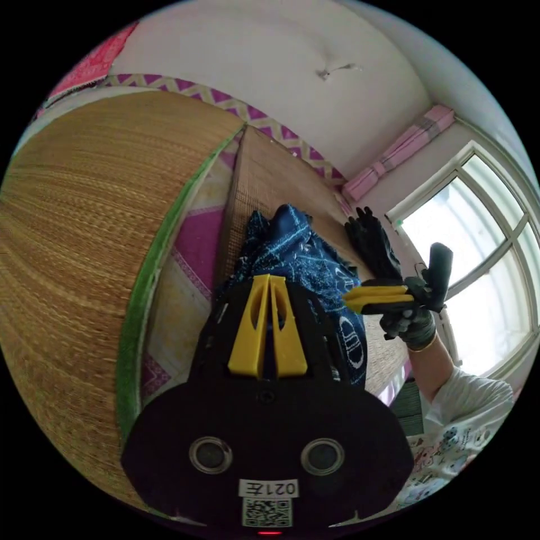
### Which is farther away in this picture, the spot at pixel 257,175 or the spot at pixel 368,185?
A. the spot at pixel 368,185
B. the spot at pixel 257,175
A

### Give the 3D distance separating the spot at pixel 331,334 and the spot at pixel 325,252.
A. 59 cm
B. 18 cm
C. 32 cm
D. 108 cm
C

### Of the spot at pixel 215,198 and the spot at pixel 325,252, which has the smaller depth?
A. the spot at pixel 325,252
B. the spot at pixel 215,198
B

### How far is the spot at pixel 368,185 to the spot at pixel 257,175?
A. 176 cm
B. 348 cm
C. 692 cm
A

### Estimate the extra distance from the camera to the spot at pixel 260,147 compared with the spot at pixel 331,334.
A. 9 cm
B. 66 cm
C. 17 cm
D. 34 cm
B

